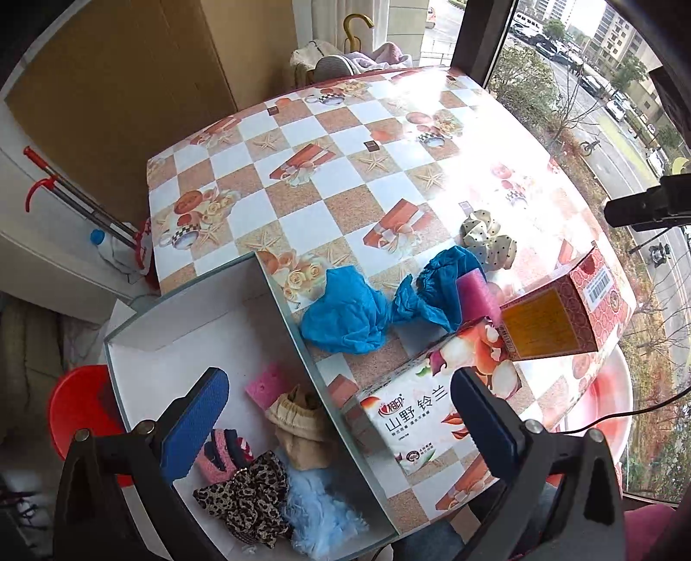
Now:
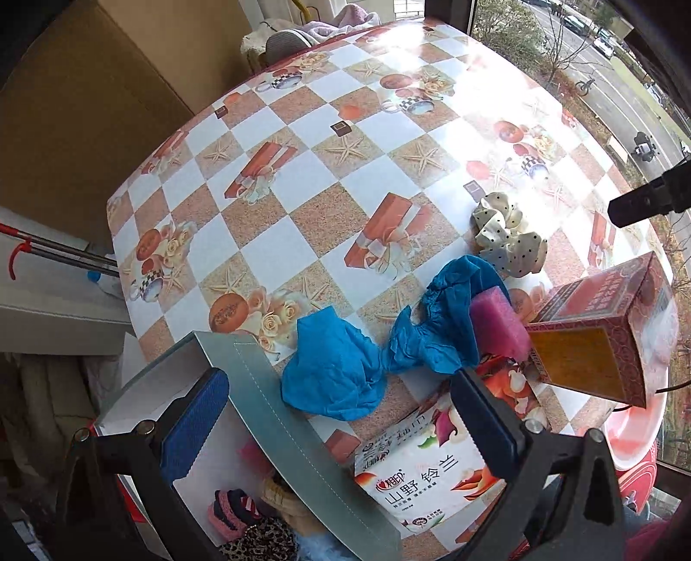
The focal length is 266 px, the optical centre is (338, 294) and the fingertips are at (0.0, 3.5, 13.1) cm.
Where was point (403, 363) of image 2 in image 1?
[404, 314]
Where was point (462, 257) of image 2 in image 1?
[453, 247]
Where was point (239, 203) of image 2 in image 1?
[282, 184]
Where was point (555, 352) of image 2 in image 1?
[521, 323]
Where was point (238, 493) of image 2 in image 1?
[234, 433]
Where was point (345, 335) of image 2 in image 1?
[364, 283]
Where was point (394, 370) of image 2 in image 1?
[396, 320]
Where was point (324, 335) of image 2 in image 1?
[349, 280]
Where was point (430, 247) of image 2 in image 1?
[429, 242]
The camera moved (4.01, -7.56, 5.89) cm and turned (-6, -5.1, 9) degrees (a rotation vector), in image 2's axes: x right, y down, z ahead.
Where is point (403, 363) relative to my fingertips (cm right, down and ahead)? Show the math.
Same point in image 1: (404, 314)
Lens distortion: small
Corrected for the turn = (404, 314) rotated by (6, 5.1, -9) degrees = (430, 274)
Parallax in y = 274 - 363 = -89 px
Pixels from centre = 274 - 294 = -20 px
Depth = (focal length * move down - pixels from centre * move ahead) / parallax = (266 * (-7.56) - (-20) * 5.89) / (-89) = (-2010.96 - (-117.8)) / (-89) = -1893.16 / (-89) = 21.3 cm
Right of the camera: about 5.4 cm
Down from the camera: about 5.7 cm
Offset = (right, down, depth) - fingertips = (5.4, 5.7, 21.3) - (0.0, 3.5, 13.1) = (5.4, 2.2, 8.2) cm
Between the fingers? no
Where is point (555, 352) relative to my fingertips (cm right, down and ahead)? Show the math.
Same point in image 1: (521, 323)
Lens distortion: too large to triangulate
Depth by eye: about 16.7 cm
Right of the camera: about 18.5 cm
Down from the camera: about 5.0 cm
Offset = (right, down, depth) - fingertips = (18.5, 5.0, 16.7) - (0.0, 3.5, 13.1) = (18.5, 1.5, 3.6) cm
Between the fingers? no
